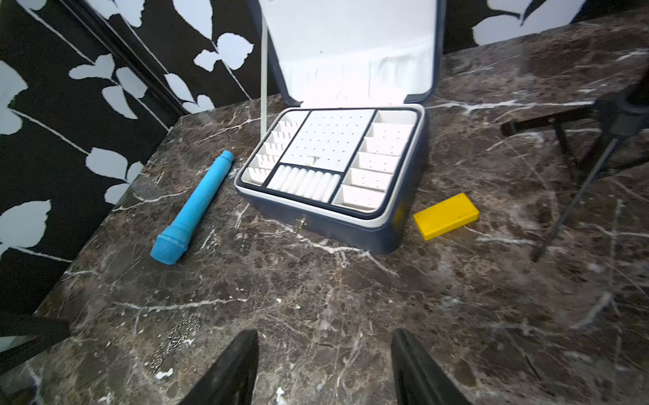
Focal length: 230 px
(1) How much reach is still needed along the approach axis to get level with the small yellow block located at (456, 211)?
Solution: 15.7 centimeters.
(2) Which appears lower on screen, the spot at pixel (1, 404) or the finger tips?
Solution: The spot at pixel (1, 404).
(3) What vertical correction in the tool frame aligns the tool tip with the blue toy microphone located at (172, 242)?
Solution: 12.2 centimeters down.
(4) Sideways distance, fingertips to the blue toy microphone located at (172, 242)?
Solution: 24.3 centimeters left.
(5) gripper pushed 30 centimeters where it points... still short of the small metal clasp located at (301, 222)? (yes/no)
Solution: No.
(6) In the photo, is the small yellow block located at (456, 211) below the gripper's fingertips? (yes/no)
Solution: No.
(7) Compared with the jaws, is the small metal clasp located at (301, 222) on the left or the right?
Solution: Left.
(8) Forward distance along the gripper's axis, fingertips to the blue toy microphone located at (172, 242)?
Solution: 24.1 centimeters.
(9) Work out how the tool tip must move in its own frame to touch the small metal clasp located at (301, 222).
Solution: 2.8 centimeters left, 5.8 centimeters down, 19.0 centimeters forward.
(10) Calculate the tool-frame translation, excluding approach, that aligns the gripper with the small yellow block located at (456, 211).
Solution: 14.4 centimeters right, 2.5 centimeters down.
